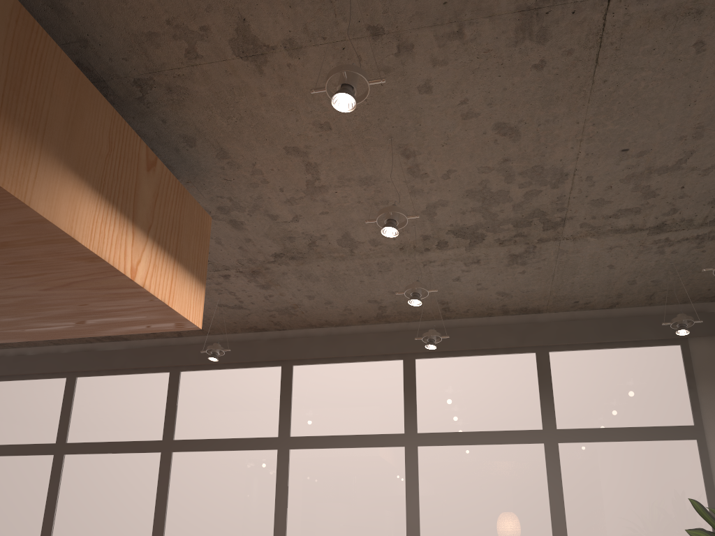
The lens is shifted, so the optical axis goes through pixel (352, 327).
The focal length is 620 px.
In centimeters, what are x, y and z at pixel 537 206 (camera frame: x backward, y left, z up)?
(-328, -98, 64)

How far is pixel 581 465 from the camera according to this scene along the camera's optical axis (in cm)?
438

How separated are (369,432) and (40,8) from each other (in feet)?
11.5

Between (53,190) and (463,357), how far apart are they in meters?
3.49

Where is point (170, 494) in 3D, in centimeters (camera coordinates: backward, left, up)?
(-499, 148, -135)

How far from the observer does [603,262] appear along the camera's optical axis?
12.8ft

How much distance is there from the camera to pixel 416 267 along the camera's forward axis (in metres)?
4.02

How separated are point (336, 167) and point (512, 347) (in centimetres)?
242

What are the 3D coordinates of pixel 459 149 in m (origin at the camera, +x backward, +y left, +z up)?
(-2.80, -0.49, 0.81)

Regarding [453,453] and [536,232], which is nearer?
[536,232]

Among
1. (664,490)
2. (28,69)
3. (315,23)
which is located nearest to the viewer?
(28,69)

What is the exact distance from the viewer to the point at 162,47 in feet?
7.33

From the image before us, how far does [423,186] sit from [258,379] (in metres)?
2.61

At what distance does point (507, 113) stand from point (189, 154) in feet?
4.71

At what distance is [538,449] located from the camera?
4481mm

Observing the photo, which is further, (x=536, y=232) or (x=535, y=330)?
(x=535, y=330)

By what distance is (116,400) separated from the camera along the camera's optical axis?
5377 mm

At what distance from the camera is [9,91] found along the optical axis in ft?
5.70

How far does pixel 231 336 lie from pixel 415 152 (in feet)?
9.77

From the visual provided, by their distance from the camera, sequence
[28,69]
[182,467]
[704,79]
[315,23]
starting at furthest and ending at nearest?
1. [182,467]
2. [704,79]
3. [315,23]
4. [28,69]

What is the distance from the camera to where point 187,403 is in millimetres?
5222

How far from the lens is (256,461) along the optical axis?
492 cm
